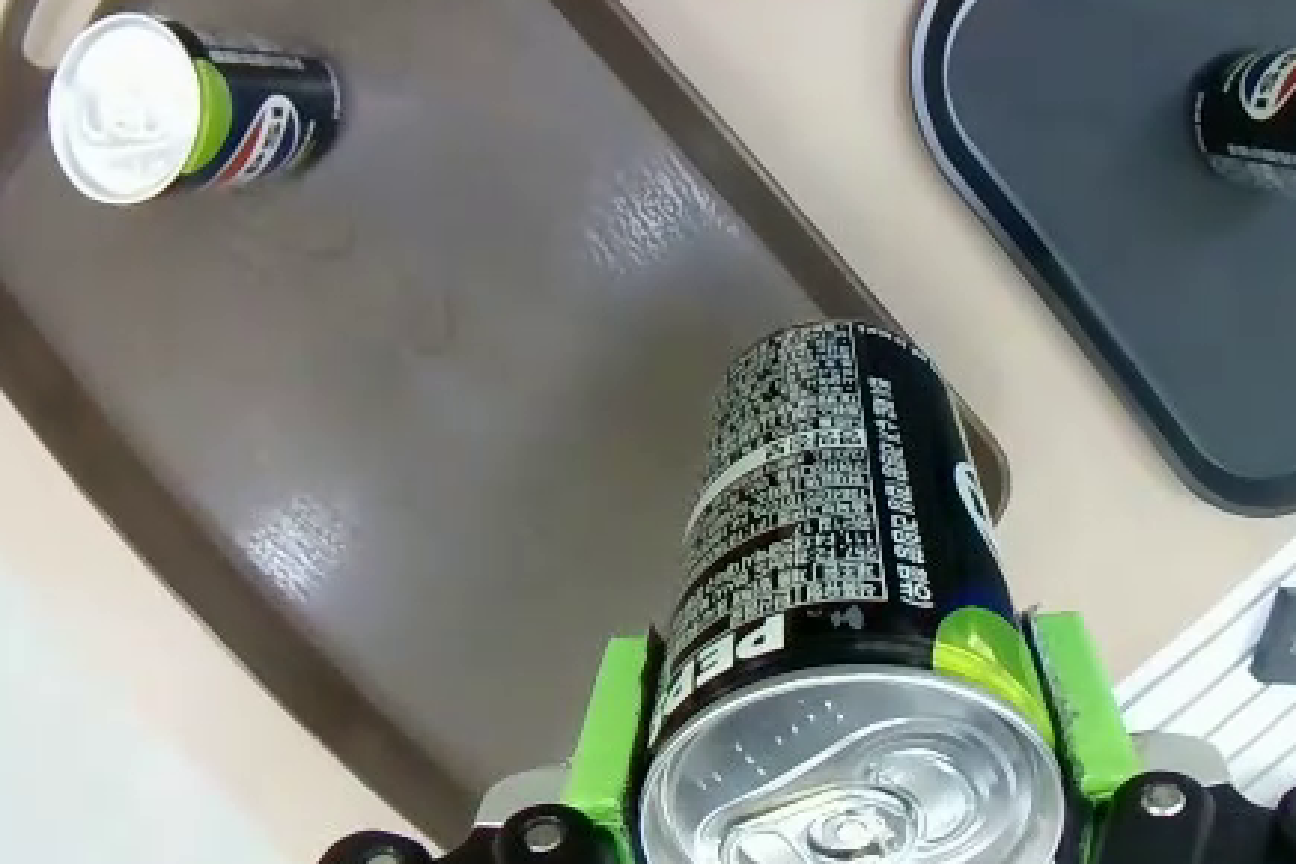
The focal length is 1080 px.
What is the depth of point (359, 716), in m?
0.414
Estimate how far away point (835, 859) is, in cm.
11.1
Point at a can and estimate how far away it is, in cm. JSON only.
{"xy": [853, 782], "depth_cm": 10.9}
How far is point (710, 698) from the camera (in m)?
0.115
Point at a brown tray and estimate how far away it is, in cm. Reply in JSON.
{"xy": [385, 394], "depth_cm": 39.0}
